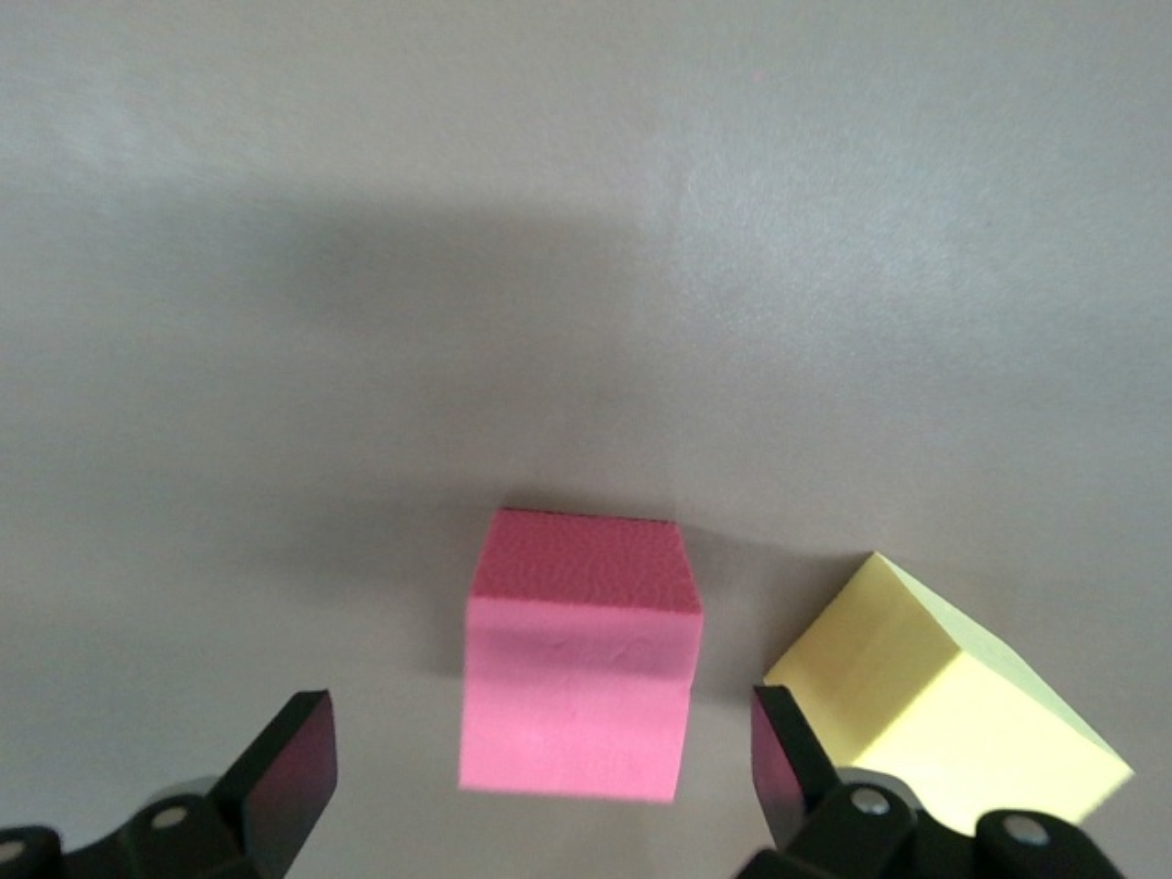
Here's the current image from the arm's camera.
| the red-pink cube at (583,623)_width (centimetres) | 6 |
